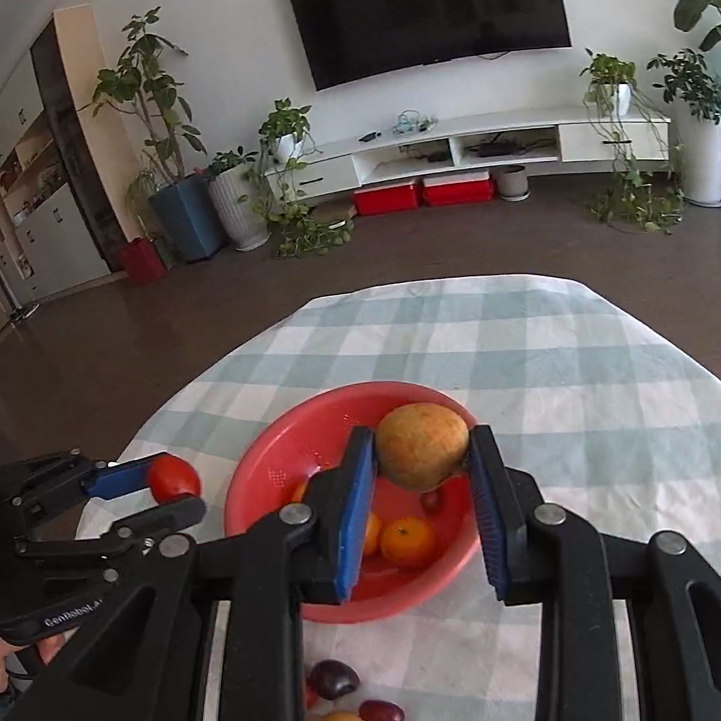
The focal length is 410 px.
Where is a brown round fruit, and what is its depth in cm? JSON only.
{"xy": [423, 441], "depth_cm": 11.0}
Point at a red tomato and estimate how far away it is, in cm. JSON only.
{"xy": [171, 477], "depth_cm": 18.7}
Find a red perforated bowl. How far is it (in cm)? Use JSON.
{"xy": [304, 441], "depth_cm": 32.5}
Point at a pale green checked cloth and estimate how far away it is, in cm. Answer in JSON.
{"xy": [627, 435], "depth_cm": 29.5}
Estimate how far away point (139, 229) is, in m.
2.43
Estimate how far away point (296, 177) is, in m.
1.93
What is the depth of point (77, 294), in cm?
281.6
